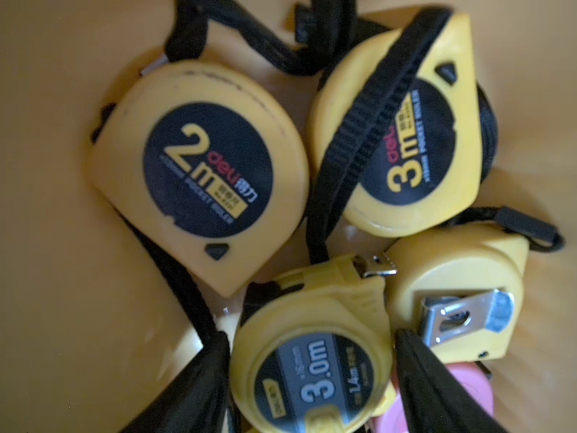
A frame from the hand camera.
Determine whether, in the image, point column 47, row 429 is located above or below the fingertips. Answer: below
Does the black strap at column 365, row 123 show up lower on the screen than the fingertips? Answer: no
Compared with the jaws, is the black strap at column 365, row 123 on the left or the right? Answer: right
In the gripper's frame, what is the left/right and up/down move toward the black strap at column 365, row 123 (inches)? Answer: 0.6 inches to the right / 3.0 inches up
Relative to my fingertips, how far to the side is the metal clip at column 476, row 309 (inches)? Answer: 2.5 inches to the right
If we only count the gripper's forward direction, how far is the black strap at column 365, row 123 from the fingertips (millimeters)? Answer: 9 millimeters
